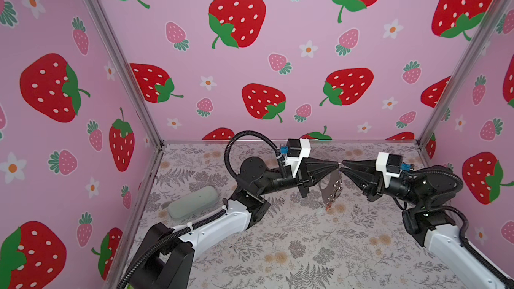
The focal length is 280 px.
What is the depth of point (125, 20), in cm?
86.4
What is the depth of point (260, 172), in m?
0.589
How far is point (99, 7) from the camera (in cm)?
82.3
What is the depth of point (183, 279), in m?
0.483
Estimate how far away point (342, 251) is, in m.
0.920
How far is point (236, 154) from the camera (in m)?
1.204
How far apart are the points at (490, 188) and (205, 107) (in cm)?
105.6
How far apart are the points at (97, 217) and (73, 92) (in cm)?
36.8
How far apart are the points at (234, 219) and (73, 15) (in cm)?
73.0
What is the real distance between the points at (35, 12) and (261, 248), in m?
0.858
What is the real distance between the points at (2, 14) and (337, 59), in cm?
87.9
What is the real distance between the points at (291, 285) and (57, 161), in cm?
72.6
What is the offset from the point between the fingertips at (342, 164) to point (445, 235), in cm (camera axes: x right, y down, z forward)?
17.7, 14.2, -11.5
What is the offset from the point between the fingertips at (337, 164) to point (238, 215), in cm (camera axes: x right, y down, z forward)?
-22.6, 10.9, -6.1
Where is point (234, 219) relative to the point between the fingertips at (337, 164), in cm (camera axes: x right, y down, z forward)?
-23.3, 11.6, -7.2
